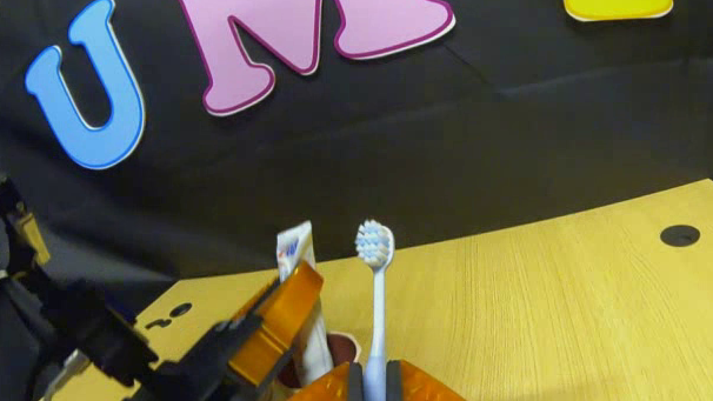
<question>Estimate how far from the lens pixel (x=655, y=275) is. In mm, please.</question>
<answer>295 mm</answer>
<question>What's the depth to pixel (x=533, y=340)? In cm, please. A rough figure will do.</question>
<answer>30 cm</answer>
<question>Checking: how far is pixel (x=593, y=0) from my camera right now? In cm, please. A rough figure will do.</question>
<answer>33 cm</answer>
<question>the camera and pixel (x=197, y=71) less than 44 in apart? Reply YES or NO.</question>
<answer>YES</answer>
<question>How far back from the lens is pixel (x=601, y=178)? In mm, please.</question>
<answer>451 mm</answer>
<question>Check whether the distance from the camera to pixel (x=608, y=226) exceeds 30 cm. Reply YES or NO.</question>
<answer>YES</answer>
